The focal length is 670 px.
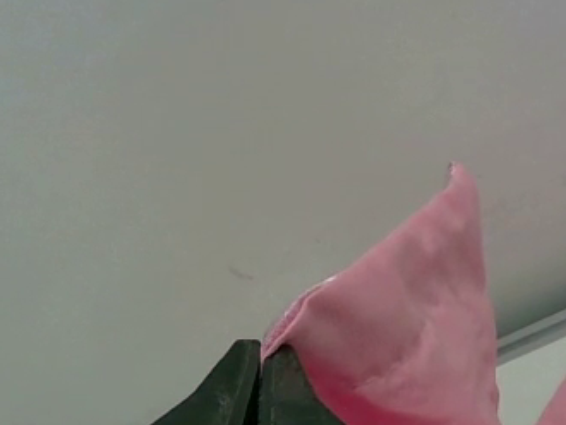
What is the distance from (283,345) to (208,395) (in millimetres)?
33

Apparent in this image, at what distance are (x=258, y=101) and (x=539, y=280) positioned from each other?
329mm

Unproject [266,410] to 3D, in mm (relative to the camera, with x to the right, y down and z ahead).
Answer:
(-2, 29, 97)

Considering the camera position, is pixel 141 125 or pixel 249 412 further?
pixel 141 125

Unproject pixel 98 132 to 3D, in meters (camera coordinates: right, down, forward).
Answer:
(-0.132, -0.056, 0.489)

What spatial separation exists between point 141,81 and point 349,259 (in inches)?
9.30

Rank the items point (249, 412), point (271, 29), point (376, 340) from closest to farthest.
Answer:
point (249, 412)
point (376, 340)
point (271, 29)

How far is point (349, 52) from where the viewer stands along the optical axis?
0.47 meters

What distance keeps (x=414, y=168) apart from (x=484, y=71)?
0.09 metres

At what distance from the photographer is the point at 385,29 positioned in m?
0.46

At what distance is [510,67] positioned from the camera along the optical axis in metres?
0.49

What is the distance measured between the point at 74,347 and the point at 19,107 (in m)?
0.25

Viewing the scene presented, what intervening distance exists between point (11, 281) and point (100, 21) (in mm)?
247

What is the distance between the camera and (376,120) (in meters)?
0.51

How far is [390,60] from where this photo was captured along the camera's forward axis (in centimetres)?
47.8

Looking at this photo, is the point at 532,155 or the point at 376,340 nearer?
the point at 376,340

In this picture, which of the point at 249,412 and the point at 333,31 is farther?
the point at 333,31

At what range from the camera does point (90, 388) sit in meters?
0.66

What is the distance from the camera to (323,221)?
0.56m

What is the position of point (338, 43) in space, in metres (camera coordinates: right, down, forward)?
(0.038, -0.113, 0.467)

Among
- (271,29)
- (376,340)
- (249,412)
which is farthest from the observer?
(271,29)

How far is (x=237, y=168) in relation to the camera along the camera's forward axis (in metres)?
0.52

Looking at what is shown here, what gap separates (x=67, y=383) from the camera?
25.73 inches
